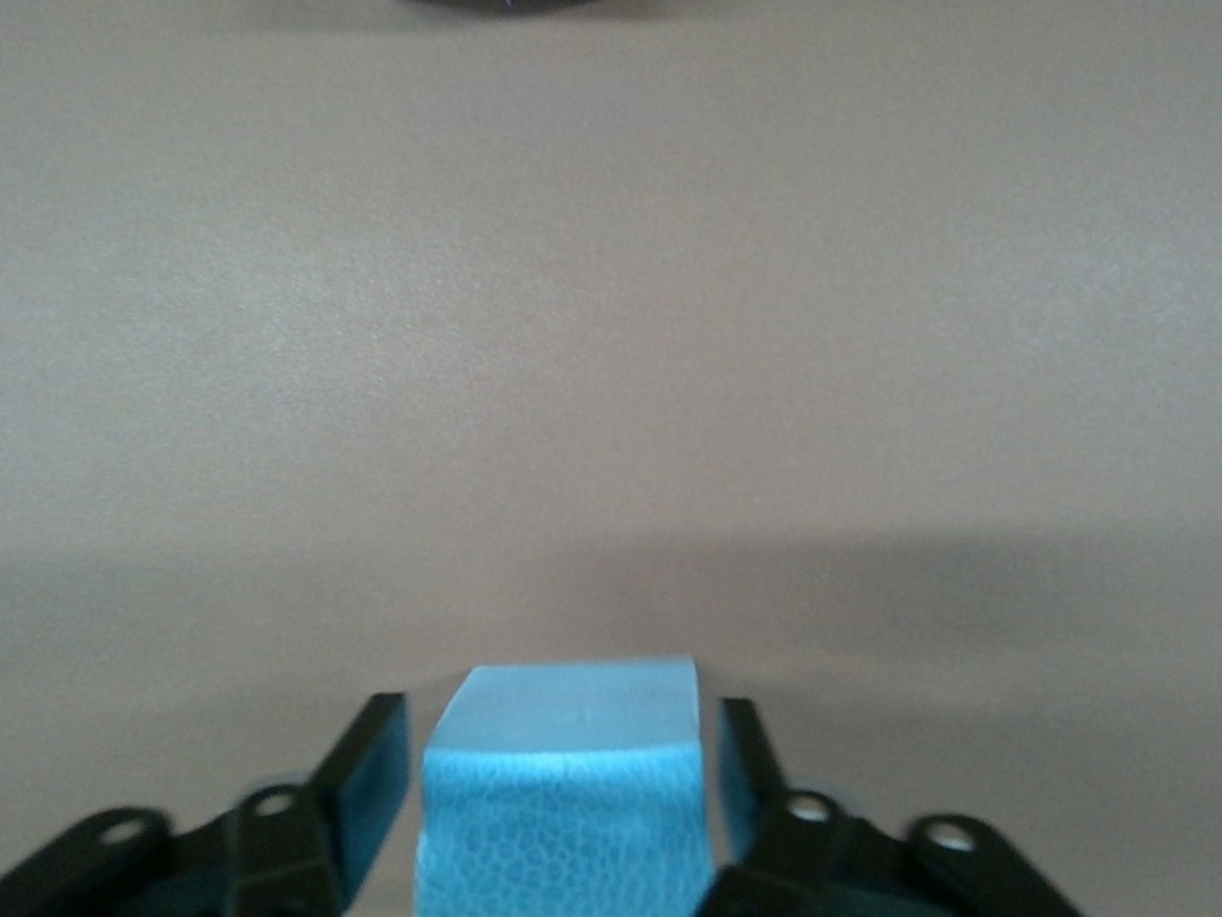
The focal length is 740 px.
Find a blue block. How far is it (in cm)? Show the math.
Pixel: (562, 778)
Endpoints: (422, 788), (703, 788)
Size in the image = 703 - 422 = 281 px
True size ≈ 5.2 cm
Distance = focal length × true size / size in the image = 740 × 5.2 / 281 = 13.7 cm
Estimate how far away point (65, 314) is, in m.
0.200
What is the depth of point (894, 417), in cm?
19.5
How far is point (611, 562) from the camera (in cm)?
19.8
